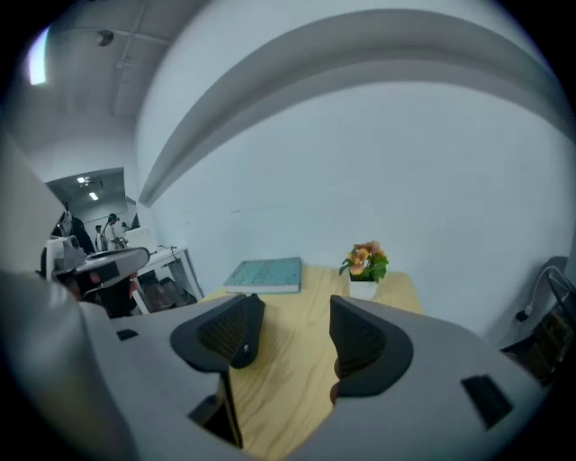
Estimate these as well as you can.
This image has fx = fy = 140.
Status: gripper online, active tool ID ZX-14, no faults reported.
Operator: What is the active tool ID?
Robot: ZX-14
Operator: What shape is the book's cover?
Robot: The book's cover is rectangular.
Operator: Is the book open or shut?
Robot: The book is shut.
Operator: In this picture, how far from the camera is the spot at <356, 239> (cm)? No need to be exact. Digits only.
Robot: 42
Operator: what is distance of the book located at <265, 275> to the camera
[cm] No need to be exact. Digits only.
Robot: 43
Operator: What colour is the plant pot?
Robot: White
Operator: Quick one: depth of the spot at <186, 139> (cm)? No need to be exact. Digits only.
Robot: 62
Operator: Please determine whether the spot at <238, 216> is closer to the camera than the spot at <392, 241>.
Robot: No
